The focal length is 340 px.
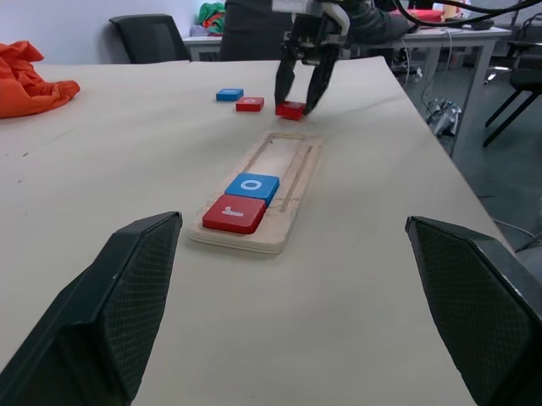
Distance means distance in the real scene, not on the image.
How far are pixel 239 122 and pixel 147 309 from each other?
31.1cm

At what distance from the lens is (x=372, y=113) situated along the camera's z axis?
37.1 cm

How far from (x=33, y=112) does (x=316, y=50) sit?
0.356 metres

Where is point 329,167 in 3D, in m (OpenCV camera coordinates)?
(0.047, -0.030, 0.263)

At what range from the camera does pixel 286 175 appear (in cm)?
23.9

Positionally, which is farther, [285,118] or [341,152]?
[285,118]

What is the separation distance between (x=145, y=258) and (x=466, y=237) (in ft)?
0.237

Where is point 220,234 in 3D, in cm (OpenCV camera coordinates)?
(-2.7, 1.6, 18.3)

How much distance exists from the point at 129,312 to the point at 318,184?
189 mm

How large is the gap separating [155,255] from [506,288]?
74mm

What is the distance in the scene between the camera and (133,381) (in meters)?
0.067

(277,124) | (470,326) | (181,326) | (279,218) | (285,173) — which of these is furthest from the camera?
(277,124)

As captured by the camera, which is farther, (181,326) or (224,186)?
(224,186)

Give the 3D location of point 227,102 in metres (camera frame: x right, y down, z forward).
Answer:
(-0.056, -0.132, 0.428)

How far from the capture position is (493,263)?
0.216 ft

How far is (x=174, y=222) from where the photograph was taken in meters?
0.095

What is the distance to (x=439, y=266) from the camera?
0.273 ft

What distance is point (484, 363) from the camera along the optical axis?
0.214 ft

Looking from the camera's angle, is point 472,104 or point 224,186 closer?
point 224,186

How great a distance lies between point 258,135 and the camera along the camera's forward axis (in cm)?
32.7

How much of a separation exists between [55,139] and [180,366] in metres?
0.320

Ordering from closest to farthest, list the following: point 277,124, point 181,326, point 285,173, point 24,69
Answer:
point 181,326 < point 285,173 < point 277,124 < point 24,69

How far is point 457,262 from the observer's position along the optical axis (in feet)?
0.247
